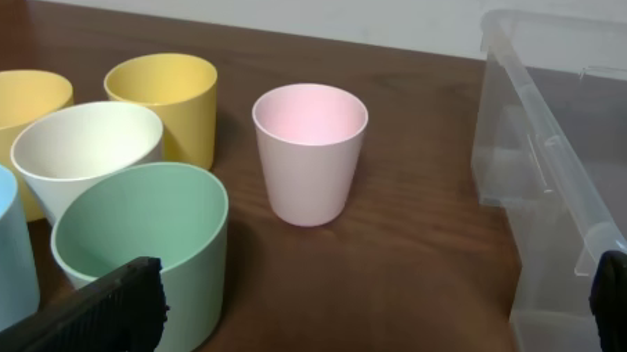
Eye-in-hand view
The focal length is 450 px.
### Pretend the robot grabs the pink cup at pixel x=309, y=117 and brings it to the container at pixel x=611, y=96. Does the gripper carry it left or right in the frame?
right

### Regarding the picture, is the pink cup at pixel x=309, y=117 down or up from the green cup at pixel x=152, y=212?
up

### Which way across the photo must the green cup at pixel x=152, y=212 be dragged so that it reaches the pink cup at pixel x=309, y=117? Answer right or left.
right

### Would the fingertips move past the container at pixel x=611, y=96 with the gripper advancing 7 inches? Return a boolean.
false

